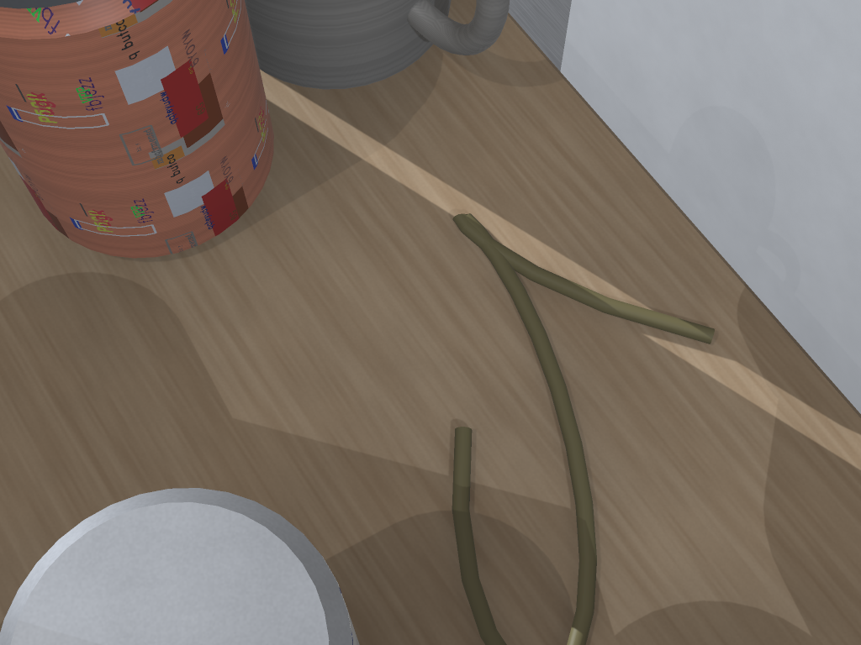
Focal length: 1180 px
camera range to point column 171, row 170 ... 339 millimeters
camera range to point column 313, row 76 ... 406 millimeters
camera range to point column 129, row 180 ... 336 millimeters
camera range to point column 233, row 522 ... 223 millimeters
